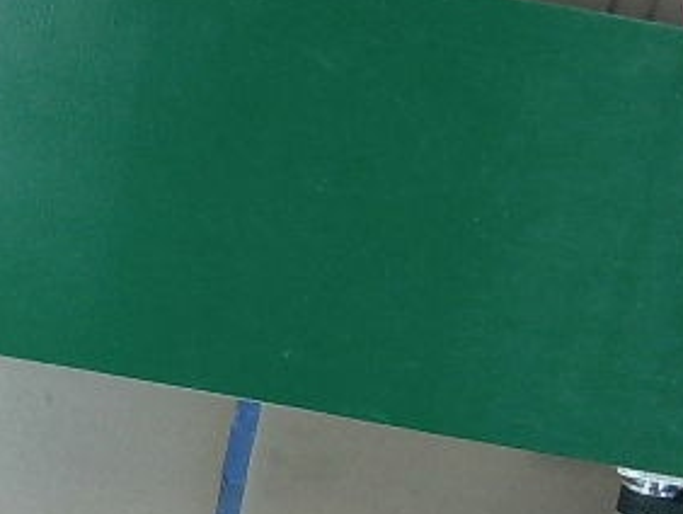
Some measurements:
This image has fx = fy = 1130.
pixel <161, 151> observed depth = 381 millimetres
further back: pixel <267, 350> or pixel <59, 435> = pixel <59, 435>
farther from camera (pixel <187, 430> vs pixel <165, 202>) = pixel <187, 430>
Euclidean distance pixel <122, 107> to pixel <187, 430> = 146 millimetres
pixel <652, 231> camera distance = 386 millimetres
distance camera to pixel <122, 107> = 380 millimetres
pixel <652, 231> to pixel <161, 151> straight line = 168 millimetres
